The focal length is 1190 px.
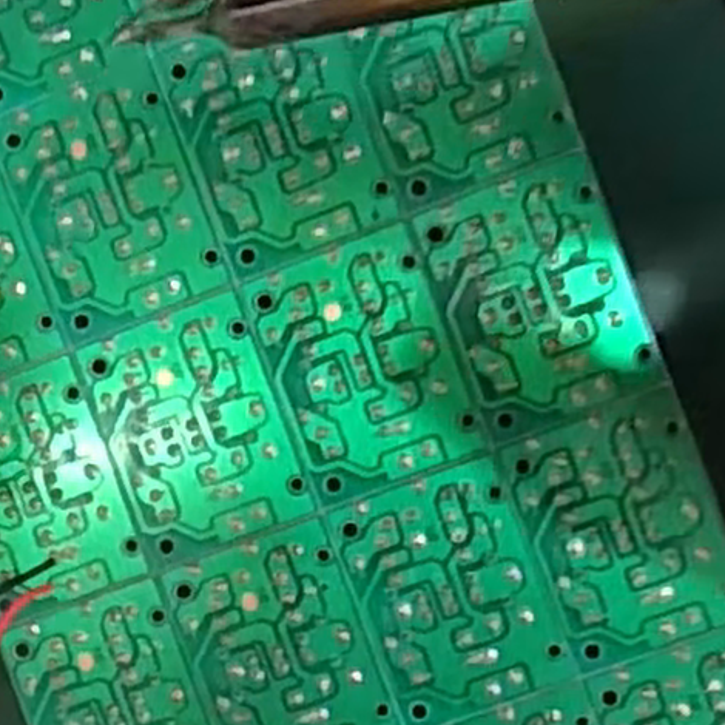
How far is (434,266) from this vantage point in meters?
0.173

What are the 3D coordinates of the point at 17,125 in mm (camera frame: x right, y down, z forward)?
(-50, -34, 170)

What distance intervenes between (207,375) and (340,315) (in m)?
0.021

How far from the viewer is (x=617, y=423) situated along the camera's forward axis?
0.174m

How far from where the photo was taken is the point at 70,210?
0.170 metres

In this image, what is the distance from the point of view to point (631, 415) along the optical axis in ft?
0.570

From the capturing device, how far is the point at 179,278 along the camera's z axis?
171 millimetres

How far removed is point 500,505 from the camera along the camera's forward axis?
0.566 feet

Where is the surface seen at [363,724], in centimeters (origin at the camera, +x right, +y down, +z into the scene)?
(0.0, 5.2, 16.9)

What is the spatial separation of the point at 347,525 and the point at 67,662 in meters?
0.046

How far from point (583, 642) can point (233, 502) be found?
0.175 ft

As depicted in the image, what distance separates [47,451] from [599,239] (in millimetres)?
83

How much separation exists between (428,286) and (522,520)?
3.6 centimetres

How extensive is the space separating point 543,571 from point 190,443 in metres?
0.053

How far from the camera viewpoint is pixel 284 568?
6.67 inches

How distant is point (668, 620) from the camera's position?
0.567 ft

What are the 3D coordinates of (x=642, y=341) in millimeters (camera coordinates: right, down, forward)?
(38, -2, 175)

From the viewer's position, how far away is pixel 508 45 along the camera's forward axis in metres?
0.175
